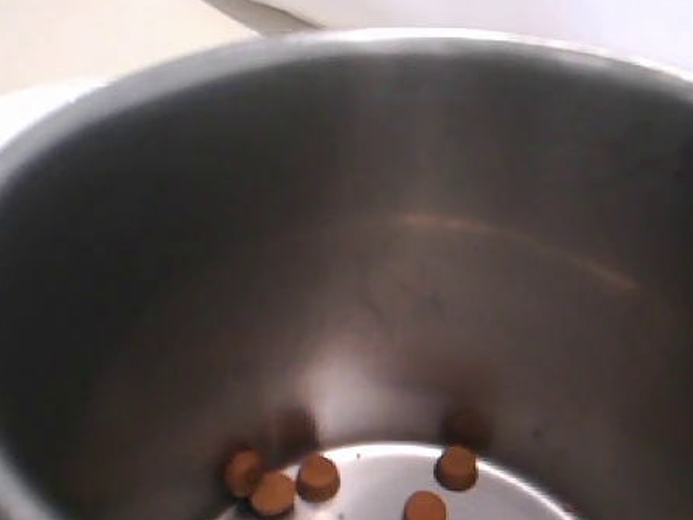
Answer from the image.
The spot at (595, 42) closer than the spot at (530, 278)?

No.

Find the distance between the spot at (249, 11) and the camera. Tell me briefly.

Around 37.9 centimeters.

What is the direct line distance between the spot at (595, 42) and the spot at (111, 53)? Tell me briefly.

Best guess: 21.3 centimeters.

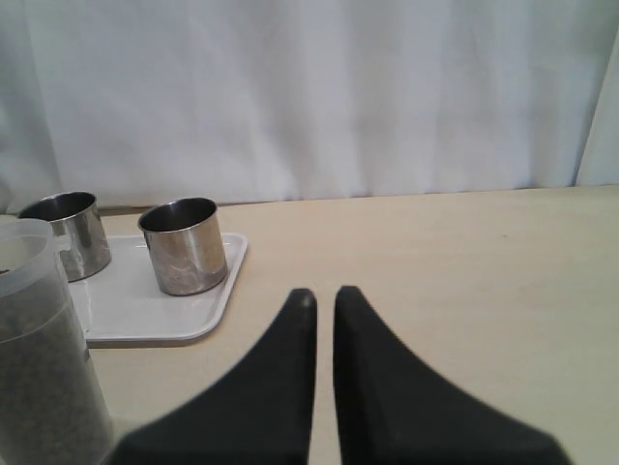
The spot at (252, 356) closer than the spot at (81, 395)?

Yes.

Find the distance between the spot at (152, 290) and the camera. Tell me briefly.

Around 53.1 centimeters.

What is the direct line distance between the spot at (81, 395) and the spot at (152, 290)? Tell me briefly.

Best guess: 22.9 centimeters.

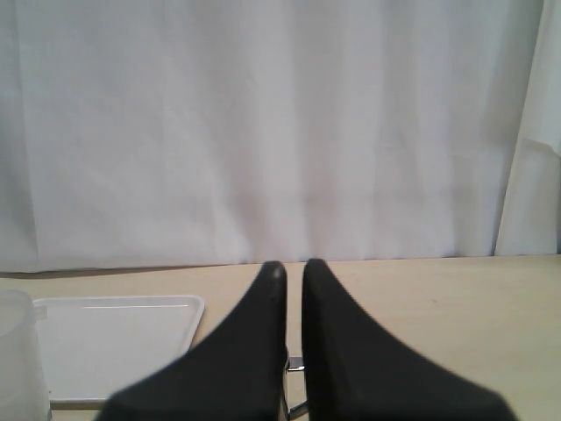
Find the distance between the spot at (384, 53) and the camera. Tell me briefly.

Around 62.2 centimeters.

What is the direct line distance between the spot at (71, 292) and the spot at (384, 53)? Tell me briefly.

Best guess: 57.3 centimeters.

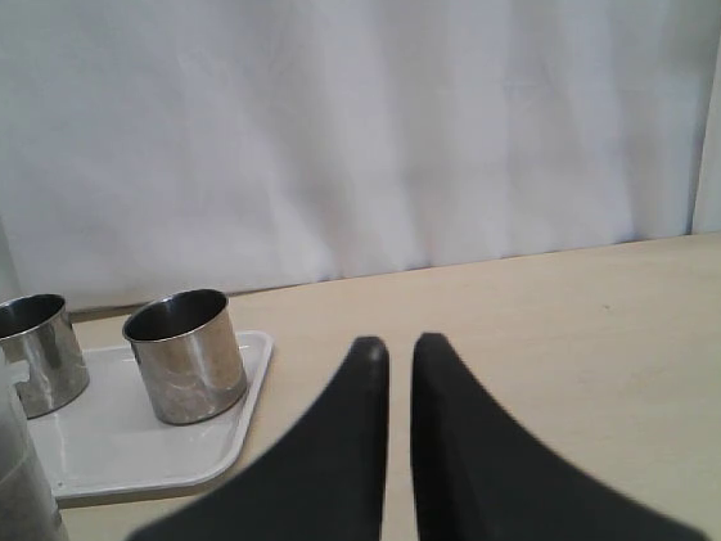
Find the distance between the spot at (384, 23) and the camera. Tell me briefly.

Around 61.7 centimeters.

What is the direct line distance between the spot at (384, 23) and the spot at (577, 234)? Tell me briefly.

Best guess: 32.5 centimeters.

